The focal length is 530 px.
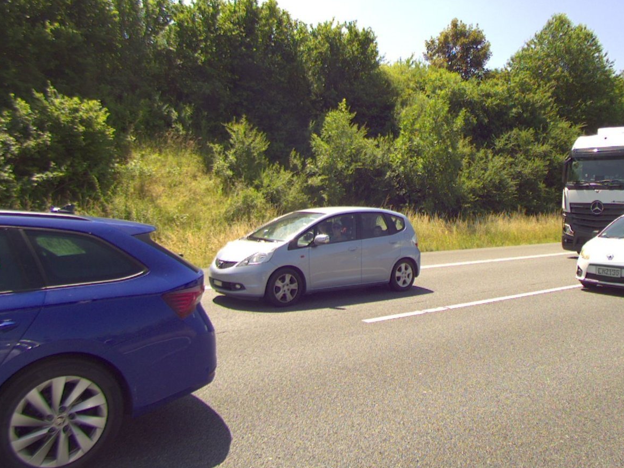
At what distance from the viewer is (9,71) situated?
1980 cm

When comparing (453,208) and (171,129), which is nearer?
(171,129)

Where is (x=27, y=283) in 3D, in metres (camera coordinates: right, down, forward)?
(-1.61, 0.27, 3.19)

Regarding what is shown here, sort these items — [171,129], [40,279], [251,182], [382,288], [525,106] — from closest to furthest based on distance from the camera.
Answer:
[40,279], [382,288], [251,182], [171,129], [525,106]

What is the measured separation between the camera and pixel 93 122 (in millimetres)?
17549

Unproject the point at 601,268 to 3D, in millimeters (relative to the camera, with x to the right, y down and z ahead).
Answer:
(5243, 608, 9216)

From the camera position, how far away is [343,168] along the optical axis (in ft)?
72.9

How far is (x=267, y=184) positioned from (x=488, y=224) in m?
9.12

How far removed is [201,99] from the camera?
25.9 m

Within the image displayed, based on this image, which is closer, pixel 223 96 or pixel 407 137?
pixel 407 137

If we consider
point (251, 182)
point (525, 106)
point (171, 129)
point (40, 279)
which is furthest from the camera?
point (525, 106)

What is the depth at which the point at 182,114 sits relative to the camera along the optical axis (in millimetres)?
23005

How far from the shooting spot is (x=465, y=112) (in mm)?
28863

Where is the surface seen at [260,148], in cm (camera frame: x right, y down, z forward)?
(-199, -325, 2118)

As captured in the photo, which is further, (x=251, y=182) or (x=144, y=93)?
(x=144, y=93)

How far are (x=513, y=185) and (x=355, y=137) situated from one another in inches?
363

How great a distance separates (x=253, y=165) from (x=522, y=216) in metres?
14.5

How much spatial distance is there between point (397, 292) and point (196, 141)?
51.9 ft

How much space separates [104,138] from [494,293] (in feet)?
46.6

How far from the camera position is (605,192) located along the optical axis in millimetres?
14397

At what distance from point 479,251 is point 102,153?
13404mm

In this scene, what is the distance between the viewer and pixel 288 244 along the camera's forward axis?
27.0 ft

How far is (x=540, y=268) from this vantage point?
12.5 m
